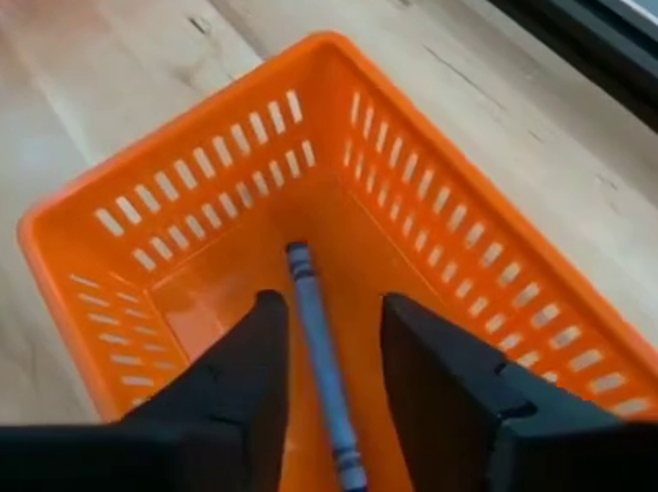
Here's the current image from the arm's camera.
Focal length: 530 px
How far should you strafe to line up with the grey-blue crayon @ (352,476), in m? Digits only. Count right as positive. +0.008
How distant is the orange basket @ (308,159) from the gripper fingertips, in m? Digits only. 0.095
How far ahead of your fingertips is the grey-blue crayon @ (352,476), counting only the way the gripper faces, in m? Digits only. 0.027
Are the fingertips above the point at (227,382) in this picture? yes
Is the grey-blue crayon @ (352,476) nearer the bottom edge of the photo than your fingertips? yes
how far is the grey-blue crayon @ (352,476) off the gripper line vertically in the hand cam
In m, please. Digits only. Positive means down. +0.072
